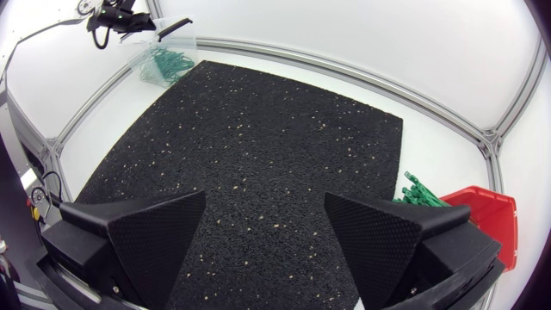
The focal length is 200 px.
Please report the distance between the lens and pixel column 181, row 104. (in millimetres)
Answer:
449
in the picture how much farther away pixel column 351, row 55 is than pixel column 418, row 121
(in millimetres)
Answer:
68
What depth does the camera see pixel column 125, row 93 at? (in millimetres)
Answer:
543
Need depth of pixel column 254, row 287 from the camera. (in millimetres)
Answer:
221
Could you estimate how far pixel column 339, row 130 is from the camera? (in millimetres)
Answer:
370
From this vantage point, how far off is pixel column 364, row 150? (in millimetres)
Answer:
339
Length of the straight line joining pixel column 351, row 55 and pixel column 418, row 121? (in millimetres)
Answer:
253
